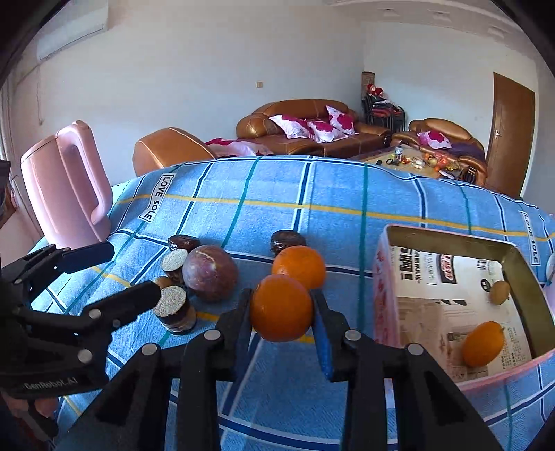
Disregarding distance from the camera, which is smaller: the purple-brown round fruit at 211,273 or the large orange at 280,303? large orange
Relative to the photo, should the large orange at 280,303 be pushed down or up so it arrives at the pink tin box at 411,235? up
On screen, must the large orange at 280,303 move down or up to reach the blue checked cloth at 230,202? up
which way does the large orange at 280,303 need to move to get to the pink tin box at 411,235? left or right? right
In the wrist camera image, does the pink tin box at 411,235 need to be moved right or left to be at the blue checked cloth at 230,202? left
